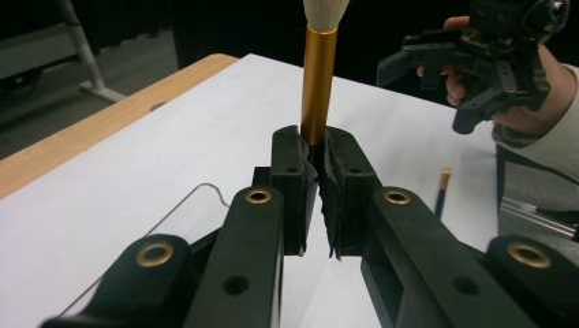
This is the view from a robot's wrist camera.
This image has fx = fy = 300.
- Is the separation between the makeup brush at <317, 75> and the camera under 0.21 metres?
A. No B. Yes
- B
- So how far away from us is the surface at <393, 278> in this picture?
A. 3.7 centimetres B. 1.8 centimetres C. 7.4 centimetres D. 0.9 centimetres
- C
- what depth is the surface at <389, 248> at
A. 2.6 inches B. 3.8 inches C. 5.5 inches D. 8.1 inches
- A
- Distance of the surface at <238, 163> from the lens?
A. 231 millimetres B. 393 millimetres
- B
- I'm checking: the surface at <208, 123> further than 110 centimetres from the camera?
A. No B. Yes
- A
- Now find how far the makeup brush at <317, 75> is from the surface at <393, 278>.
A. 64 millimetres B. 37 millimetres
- A
